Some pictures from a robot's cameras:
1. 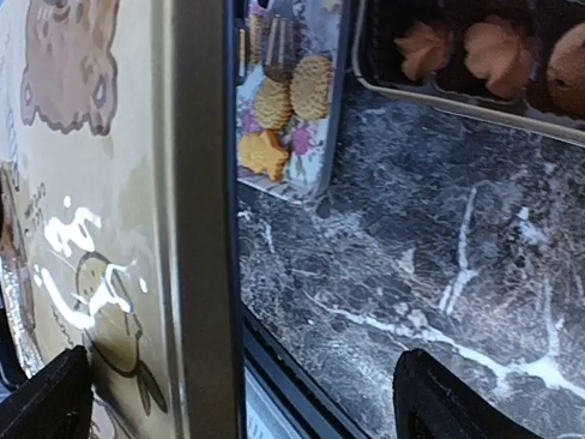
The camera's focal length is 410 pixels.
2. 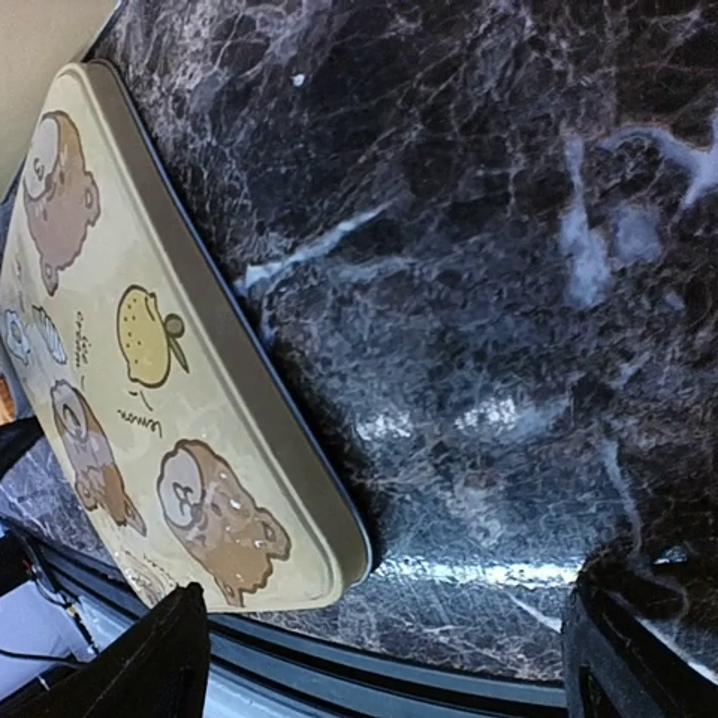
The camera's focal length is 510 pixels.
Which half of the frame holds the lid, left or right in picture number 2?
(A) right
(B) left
B
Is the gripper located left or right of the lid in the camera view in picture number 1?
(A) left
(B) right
B
